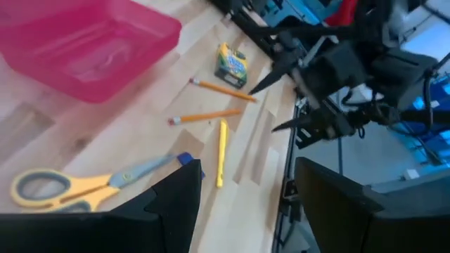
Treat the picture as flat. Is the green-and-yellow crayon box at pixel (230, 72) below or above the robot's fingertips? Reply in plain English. The green-and-yellow crayon box at pixel (230, 72) appears above the robot's fingertips in the picture.
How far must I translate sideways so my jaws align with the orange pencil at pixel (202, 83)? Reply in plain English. To be in line with the orange pencil at pixel (202, 83), the fingertips should slide 6.2 cm left.
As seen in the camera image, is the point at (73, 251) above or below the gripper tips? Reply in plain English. In the camera image, the point at (73, 251) is below the gripper tips.
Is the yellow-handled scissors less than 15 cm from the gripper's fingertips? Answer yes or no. no
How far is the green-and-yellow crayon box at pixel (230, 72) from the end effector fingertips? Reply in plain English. Distance from the fingertips to the green-and-yellow crayon box: 41.8 cm.
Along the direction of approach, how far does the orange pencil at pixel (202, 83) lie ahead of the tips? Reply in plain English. Along the gripper's pointing direction, the orange pencil at pixel (202, 83) lies ahead of the fingertips by 37.0 cm.
